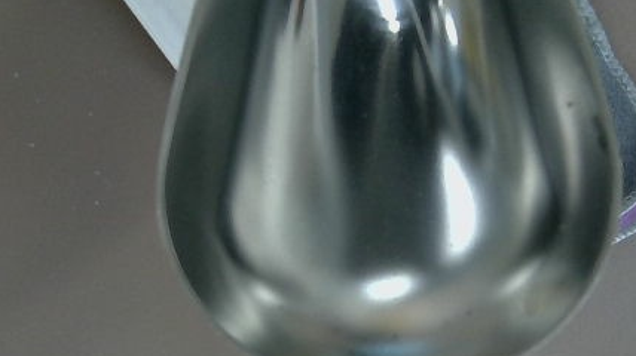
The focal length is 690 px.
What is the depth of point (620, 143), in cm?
31.7
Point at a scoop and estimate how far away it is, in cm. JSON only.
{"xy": [393, 169], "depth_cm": 12.7}
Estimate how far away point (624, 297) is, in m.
0.349
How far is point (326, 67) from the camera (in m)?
0.132
